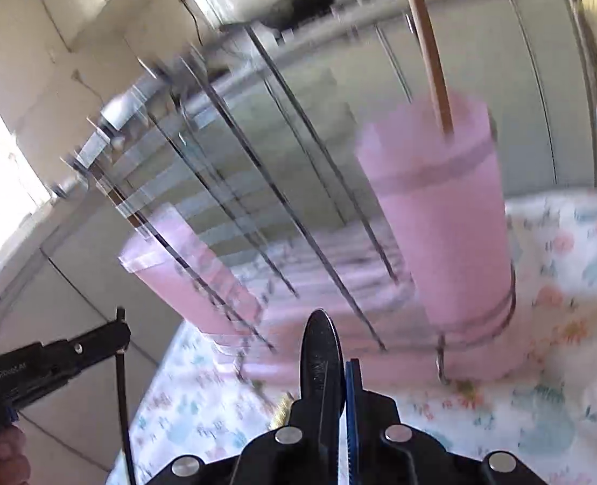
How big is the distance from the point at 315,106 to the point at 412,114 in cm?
94.8

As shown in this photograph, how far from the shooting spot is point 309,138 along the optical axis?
3.565 ft

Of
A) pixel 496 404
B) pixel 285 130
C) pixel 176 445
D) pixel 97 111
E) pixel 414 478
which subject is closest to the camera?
pixel 414 478

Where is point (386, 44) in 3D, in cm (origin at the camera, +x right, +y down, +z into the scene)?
(22.6, -57.4, 80.6)

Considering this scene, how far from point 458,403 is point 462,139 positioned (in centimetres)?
16.8

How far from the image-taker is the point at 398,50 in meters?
0.81

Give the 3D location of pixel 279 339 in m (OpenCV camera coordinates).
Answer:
(-0.017, 0.080, 0.267)

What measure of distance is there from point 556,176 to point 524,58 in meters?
0.41

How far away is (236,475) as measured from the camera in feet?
0.19

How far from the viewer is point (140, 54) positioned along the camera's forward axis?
1617mm

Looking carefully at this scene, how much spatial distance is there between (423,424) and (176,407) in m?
0.28

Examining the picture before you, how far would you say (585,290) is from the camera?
0.17 meters

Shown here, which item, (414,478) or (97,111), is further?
(97,111)

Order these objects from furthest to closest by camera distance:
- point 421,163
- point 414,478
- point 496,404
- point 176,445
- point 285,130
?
point 285,130
point 176,445
point 496,404
point 421,163
point 414,478

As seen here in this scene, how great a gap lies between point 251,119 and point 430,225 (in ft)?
3.58

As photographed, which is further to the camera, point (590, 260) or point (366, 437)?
point (590, 260)

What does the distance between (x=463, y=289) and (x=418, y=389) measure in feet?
0.32

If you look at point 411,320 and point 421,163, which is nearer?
point 421,163

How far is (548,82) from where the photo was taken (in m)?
0.67

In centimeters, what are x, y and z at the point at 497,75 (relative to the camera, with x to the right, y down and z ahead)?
(53.4, -50.1, 73.2)

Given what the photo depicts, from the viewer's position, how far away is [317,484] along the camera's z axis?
0.06m

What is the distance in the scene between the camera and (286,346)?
0.26 m

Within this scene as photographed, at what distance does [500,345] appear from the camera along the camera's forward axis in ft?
0.54
